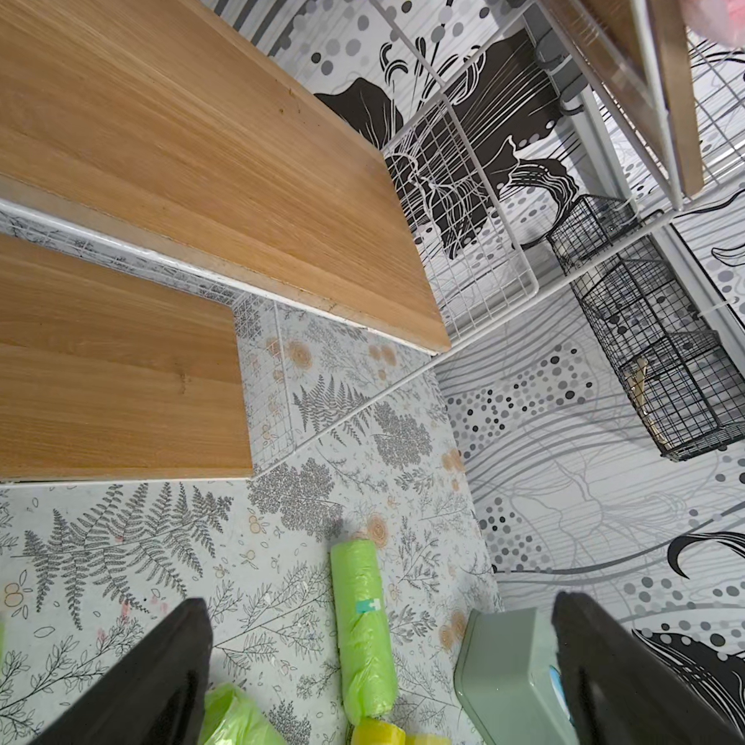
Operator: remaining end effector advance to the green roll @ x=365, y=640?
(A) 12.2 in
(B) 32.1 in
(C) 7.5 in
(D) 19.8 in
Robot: (C) 7.5 in
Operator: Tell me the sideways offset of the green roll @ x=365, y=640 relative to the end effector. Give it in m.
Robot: 0.013 m to the left
